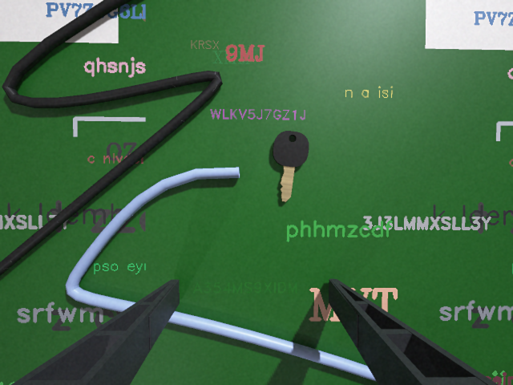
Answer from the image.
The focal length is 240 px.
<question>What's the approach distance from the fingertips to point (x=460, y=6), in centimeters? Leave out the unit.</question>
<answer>0.7</answer>
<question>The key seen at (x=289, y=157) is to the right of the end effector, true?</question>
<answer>yes</answer>
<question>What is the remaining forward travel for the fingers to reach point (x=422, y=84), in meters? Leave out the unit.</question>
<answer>0.005</answer>
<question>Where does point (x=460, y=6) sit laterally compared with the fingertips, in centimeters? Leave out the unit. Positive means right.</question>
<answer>+11.2</answer>
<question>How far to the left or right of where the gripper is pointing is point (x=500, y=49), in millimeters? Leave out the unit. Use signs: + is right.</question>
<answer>+135</answer>
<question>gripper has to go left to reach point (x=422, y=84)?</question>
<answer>no</answer>
